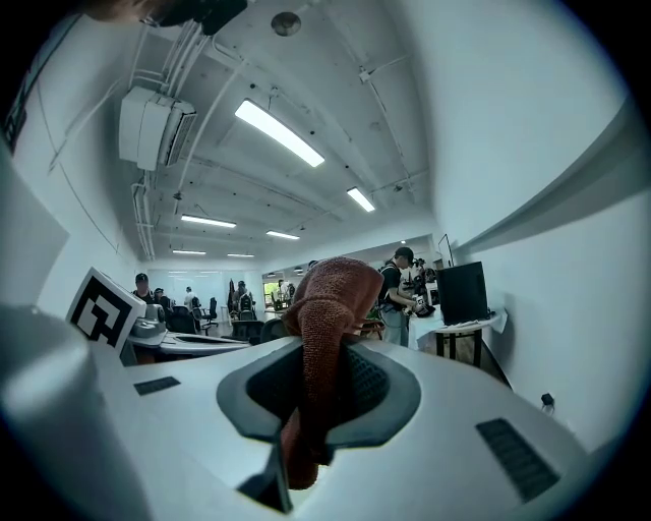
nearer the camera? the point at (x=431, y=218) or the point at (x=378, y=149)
the point at (x=378, y=149)

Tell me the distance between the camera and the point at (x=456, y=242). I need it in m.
~2.13 meters

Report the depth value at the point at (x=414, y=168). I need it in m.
~2.53 meters

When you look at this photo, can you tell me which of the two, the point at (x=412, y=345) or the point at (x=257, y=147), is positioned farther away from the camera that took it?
the point at (x=257, y=147)

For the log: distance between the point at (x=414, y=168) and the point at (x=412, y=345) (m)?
~3.04 meters

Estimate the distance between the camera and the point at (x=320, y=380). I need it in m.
~0.08 meters

